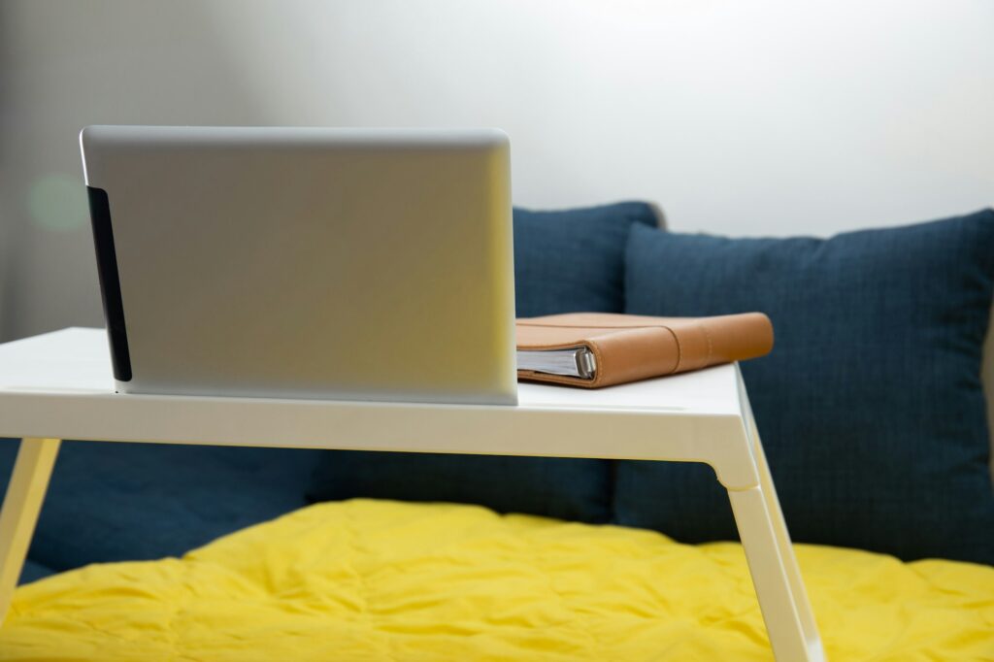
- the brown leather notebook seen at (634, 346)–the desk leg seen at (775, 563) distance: 6 inches
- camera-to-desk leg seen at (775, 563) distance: 34 inches
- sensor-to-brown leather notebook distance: 37 inches
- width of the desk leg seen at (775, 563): 1 inch
